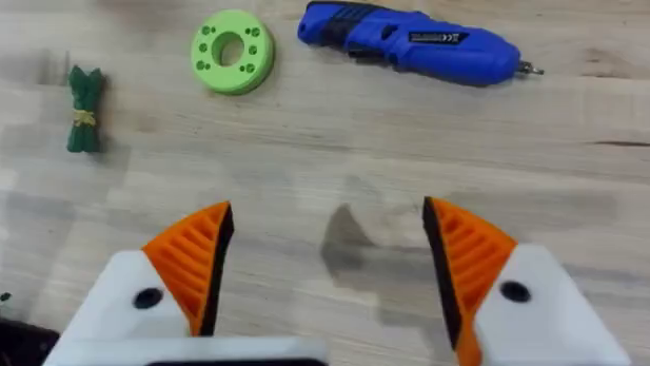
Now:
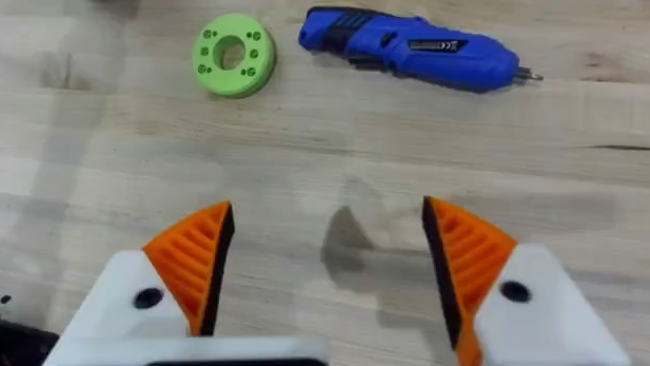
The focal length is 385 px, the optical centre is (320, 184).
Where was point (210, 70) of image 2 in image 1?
[208, 66]
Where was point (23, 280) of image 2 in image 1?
[22, 278]
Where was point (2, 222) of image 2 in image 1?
[0, 220]
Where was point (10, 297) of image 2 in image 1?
[9, 295]
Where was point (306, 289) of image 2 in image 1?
[305, 286]
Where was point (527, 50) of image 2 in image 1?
[527, 45]
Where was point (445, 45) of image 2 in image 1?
[446, 38]
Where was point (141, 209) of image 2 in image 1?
[140, 206]
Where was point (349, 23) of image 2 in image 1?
[349, 16]
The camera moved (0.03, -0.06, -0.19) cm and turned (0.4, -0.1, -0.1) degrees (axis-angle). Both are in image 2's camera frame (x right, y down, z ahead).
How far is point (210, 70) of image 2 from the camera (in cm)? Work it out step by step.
In image 1: (208, 66)
Lens distortion: small
Corrected for the turn = (208, 66) rotated by (-0.4, 0.1, 0.1) degrees = (209, 69)
Shift in x = 209 - 210 = -1 px, too small to triangulate
Depth by eye ≈ 41.4 cm
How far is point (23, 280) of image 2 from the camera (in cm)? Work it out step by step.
In image 1: (22, 278)
Lens distortion: small
Corrected for the turn = (22, 278) rotated by (-0.4, 0.1, 0.1) degrees = (22, 280)
Shift in x = 22 - 23 = -1 px, too small to triangulate
Depth by eye ≈ 46.9 cm
